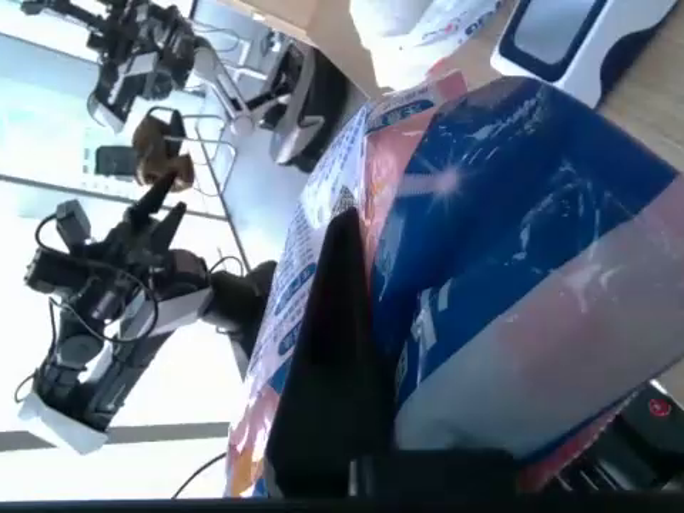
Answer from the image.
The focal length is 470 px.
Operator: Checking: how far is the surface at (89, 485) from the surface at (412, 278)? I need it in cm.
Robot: 182.0 cm
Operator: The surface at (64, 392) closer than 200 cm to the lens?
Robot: yes
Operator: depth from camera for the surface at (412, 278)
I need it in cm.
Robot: 8.2 cm
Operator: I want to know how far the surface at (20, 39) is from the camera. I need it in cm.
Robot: 311.8 cm
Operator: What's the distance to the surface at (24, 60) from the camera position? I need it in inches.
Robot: 123.8 in
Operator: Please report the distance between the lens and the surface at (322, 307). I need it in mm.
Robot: 90 mm
